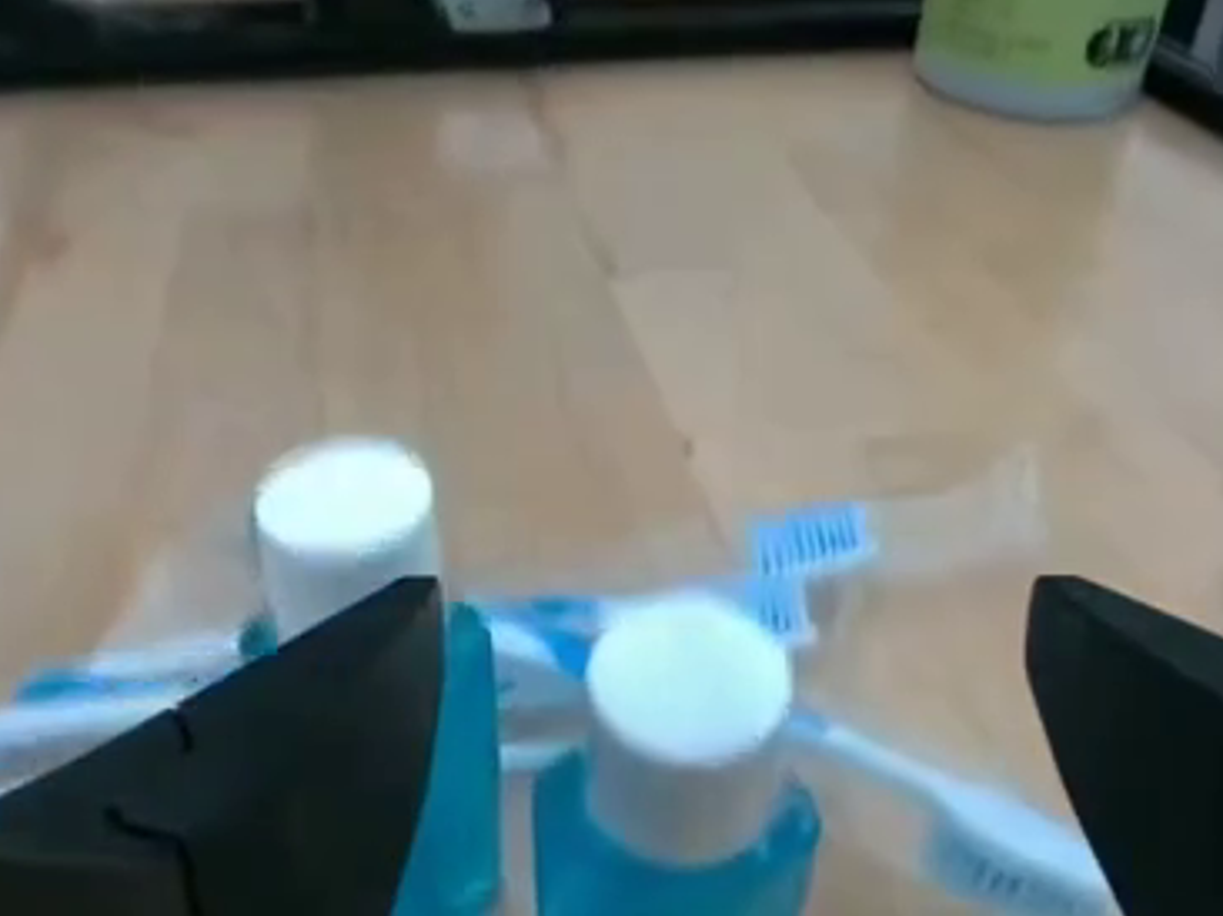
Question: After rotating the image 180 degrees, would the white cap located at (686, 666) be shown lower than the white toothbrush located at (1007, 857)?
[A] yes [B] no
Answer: A

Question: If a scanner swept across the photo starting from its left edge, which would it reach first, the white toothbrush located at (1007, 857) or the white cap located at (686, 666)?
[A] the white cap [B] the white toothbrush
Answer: A

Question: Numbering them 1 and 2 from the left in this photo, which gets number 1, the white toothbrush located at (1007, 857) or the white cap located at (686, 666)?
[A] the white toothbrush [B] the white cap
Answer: B

